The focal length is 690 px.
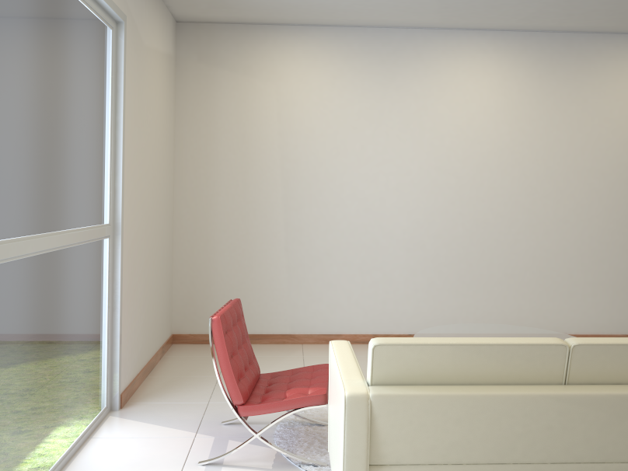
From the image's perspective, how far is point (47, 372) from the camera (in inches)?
140

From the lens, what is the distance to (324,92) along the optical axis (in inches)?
269

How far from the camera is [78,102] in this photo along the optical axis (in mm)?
3918

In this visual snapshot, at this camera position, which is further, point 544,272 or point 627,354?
point 544,272

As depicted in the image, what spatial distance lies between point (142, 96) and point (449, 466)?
12.2 feet

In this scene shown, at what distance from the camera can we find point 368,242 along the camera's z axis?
22.7 ft

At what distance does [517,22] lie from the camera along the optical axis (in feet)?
21.5

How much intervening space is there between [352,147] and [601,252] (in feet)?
9.09

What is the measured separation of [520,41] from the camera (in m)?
6.86

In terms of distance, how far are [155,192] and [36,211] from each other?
2.55 m

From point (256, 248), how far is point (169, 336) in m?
1.19

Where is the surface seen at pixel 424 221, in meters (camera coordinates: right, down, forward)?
(1.12, -0.14, 6.93)

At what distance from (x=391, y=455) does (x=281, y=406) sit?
1.22 meters

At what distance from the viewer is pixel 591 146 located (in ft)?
22.8

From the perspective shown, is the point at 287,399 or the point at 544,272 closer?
the point at 287,399

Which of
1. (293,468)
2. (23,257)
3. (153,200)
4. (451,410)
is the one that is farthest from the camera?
(153,200)

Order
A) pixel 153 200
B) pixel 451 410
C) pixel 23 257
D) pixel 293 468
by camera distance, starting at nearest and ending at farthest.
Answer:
1. pixel 451 410
2. pixel 23 257
3. pixel 293 468
4. pixel 153 200

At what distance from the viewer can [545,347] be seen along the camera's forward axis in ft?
8.86

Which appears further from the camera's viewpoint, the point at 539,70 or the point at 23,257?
the point at 539,70

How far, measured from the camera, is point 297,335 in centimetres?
694

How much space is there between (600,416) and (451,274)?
4.31 m

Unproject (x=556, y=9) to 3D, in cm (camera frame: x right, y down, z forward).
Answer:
(220, -204, 607)

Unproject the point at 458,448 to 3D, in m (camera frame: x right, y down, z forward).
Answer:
(0.56, 0.82, 2.70)
